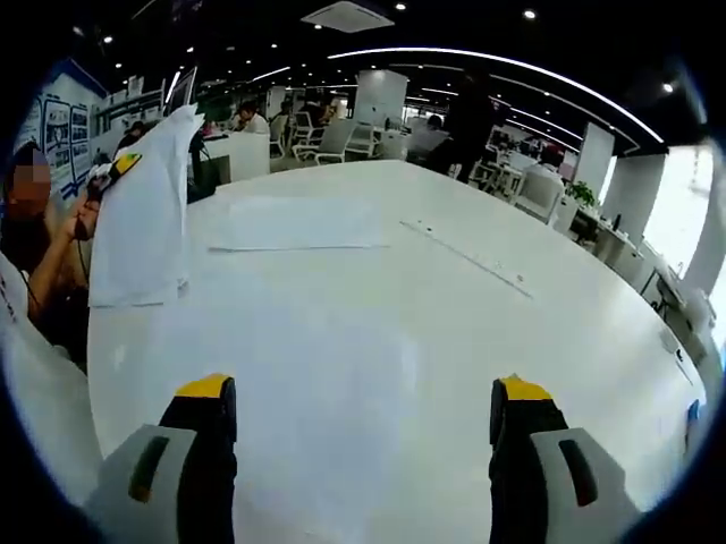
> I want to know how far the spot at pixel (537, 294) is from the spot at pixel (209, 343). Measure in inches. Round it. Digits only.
19
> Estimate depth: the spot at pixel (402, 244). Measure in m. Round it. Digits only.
0.39
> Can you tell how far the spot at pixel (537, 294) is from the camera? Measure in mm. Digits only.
330
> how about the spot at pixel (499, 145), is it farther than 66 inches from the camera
yep
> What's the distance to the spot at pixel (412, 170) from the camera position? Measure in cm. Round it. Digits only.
88
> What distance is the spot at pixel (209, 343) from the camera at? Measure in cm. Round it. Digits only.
19
